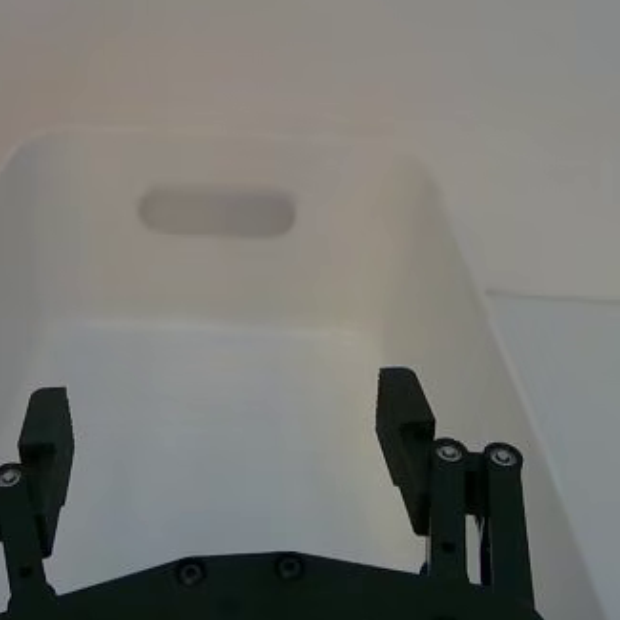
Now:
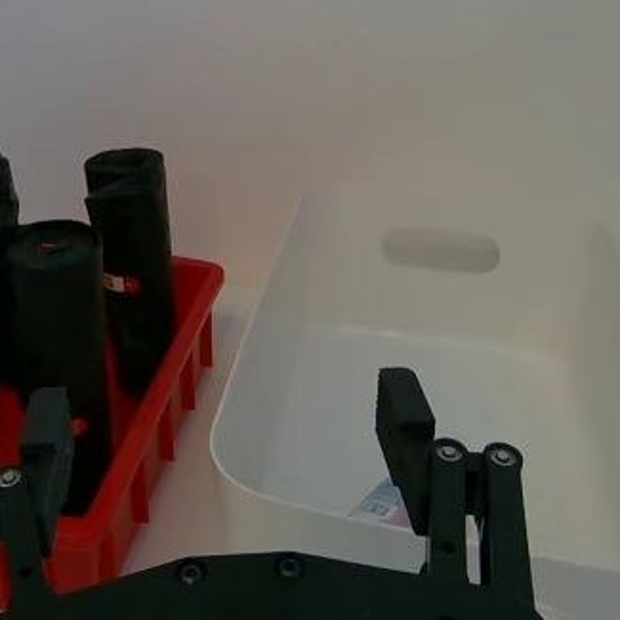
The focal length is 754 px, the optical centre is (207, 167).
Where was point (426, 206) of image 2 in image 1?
[197, 152]
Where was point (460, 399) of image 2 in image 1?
[247, 415]
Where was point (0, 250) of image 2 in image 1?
out of view
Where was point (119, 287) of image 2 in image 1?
out of view
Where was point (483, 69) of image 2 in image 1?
out of view
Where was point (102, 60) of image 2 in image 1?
out of view
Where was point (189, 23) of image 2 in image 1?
out of view
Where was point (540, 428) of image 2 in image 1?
[349, 450]
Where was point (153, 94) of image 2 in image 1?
out of view
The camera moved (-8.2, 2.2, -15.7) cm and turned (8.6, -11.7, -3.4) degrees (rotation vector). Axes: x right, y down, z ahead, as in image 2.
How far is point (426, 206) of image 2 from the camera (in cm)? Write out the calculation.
Same point in image 1: (197, 152)
Lens distortion: small
Without the rotation = (197, 152) rotated by (-8.6, 11.7, 3.4) degrees = (351, 271)
Disparity in x = 351 - 426 = -75 px
Pixels from centre = 351 - 207 = 144 px
Depth = (focal length * move right - pixels from centre * move ahead) / disparity = (754 * (-8.2) - 144 * (-15.7)) / (-75) = (-6182.8 - (-2260.8)) / (-75) = -3922 / (-75) = 52.3 cm
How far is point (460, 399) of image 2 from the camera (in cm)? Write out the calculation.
Same point in image 1: (247, 415)
Lens distortion: small
Without the rotation = (247, 415) rotated by (-8.6, 11.7, 3.4) degrees = (393, 566)
Disparity in y = 566 - 399 = 167 px
Pixels from centre = 566 - 167 = 399 px
Depth = (focal length * move down - pixels from centre * move ahead) / disparity = (754 * 2.2 - 399 * (-15.7)) / 167 = (1658.8 - (-6264.3)) / 167 = 7923.1 / 167 = 47.4 cm
